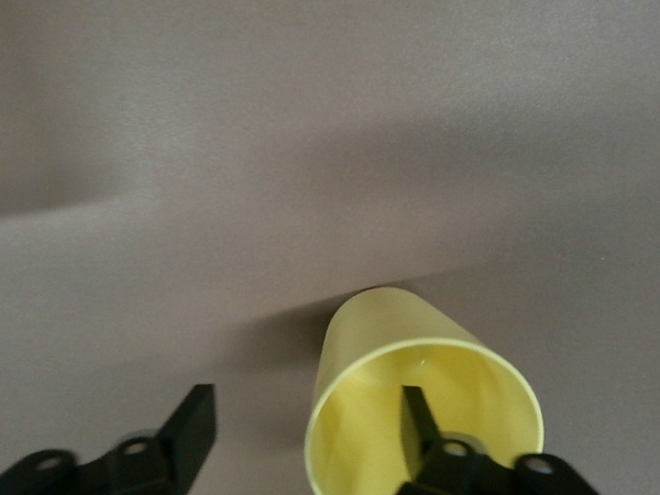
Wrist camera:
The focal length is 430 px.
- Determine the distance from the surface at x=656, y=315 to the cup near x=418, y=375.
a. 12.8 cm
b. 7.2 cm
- a. 12.8 cm
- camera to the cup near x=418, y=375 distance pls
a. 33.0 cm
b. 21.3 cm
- b. 21.3 cm
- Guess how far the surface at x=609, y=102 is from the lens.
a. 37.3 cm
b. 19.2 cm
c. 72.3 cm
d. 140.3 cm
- b. 19.2 cm
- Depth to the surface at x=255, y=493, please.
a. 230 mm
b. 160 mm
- a. 230 mm
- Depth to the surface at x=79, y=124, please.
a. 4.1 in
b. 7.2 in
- b. 7.2 in
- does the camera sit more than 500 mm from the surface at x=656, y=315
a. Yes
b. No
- b. No
